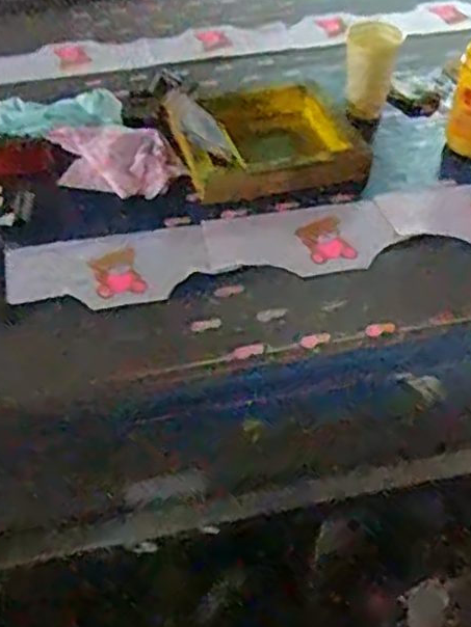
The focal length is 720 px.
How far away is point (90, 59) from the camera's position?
1.432 meters

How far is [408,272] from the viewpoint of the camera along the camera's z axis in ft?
2.983

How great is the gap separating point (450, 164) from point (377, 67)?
21.0 centimetres

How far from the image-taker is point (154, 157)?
3.557 feet

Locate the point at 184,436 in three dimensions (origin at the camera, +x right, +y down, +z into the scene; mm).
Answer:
(-50, 122, 719)

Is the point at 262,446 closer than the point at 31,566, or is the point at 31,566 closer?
the point at 31,566

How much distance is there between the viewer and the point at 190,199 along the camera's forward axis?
1035 millimetres

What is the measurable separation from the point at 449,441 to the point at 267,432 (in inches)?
7.18

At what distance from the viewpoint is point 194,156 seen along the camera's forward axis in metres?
1.075

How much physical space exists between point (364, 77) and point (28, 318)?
0.661m

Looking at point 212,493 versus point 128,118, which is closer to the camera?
point 212,493

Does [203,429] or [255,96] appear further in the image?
[255,96]

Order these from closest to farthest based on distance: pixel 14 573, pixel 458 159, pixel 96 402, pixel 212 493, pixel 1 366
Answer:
pixel 14 573, pixel 212 493, pixel 96 402, pixel 1 366, pixel 458 159

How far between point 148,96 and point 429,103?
501 mm

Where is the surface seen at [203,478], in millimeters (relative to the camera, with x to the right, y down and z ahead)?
(-31, 157, 690)

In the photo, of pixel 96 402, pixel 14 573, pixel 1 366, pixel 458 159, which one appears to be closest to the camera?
pixel 14 573

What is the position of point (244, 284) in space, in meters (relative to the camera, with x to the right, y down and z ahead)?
(0.012, -0.036, 0.906)

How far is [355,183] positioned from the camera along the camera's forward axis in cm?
106.5

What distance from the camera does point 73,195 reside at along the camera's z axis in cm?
108.5

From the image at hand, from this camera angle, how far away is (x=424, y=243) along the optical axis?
93.6 cm

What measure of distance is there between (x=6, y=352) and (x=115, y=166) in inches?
14.55

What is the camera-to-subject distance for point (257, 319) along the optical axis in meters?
0.852

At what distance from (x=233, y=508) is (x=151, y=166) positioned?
1.908 ft
